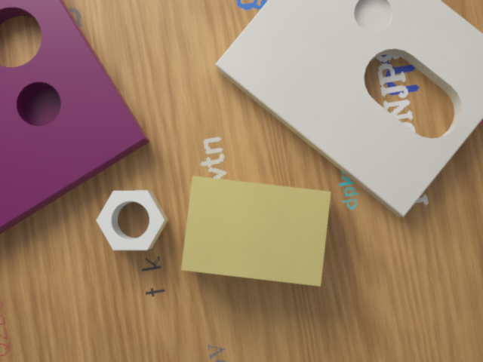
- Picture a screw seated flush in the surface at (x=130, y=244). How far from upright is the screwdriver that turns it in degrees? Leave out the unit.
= 0
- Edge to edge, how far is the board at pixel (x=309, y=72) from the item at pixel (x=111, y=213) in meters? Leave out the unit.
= 0.06
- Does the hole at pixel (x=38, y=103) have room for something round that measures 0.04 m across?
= no
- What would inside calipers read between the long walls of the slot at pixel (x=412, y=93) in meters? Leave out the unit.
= 0.03
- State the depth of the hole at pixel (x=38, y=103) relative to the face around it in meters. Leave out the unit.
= 0.01
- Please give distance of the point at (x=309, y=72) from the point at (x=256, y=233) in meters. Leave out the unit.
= 0.08
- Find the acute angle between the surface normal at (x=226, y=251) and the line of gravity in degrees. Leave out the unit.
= 0
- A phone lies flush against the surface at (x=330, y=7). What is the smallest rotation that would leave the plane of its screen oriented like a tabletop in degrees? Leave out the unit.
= 0
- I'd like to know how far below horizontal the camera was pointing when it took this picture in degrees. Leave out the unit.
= 87
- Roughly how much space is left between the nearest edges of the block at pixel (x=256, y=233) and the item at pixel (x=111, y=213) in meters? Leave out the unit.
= 0.01
